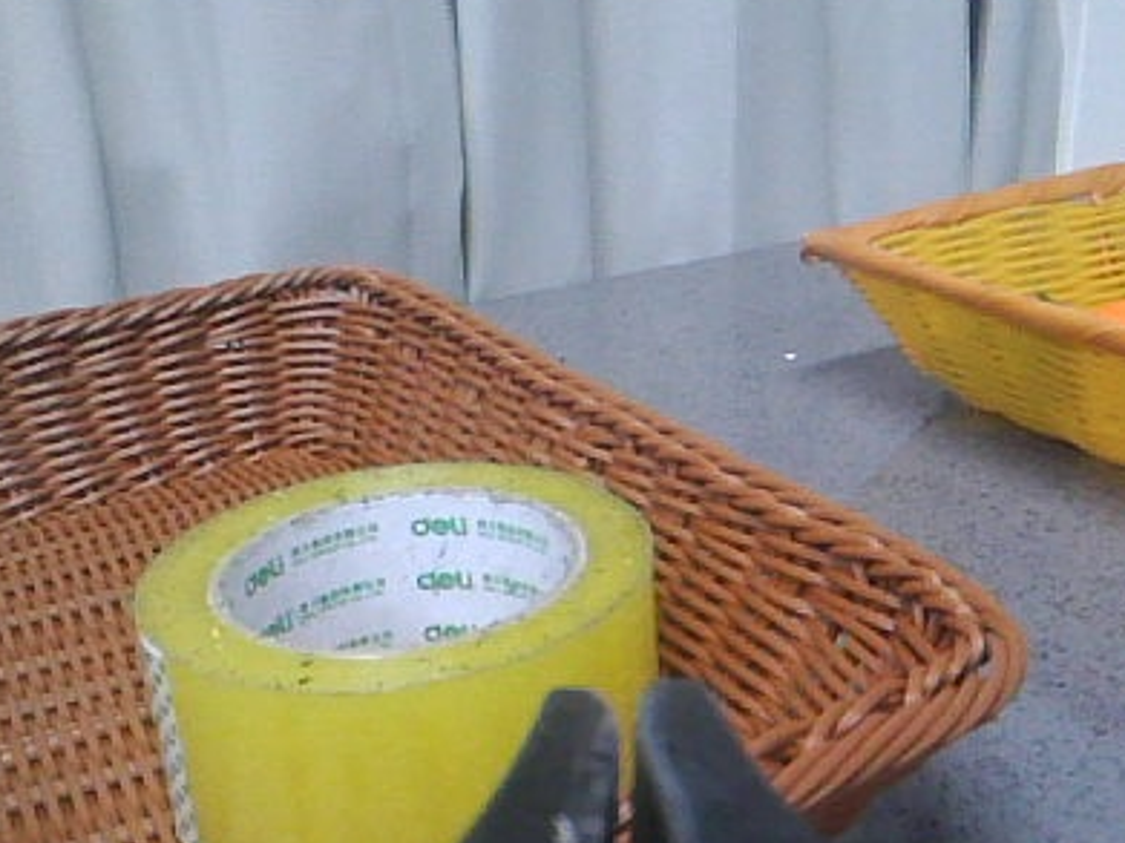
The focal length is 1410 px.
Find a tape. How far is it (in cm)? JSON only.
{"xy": [340, 766], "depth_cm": 26.0}
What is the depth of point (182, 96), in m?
0.629
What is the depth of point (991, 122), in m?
0.862
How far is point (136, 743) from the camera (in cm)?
33.6
